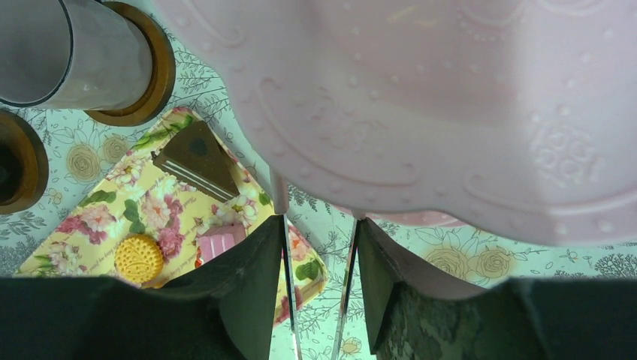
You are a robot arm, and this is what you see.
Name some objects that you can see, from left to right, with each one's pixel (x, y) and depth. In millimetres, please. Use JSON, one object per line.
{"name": "round wooden coaster", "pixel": [24, 165], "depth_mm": 322}
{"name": "clear glass cup", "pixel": [55, 54], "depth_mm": 270}
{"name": "floral tray", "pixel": [136, 196], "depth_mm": 319}
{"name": "round yellow cookie", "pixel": [138, 259], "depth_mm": 314}
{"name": "round wooden coaster", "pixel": [154, 100], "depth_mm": 293}
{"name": "toy chocolate cake slice", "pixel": [194, 155], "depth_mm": 264}

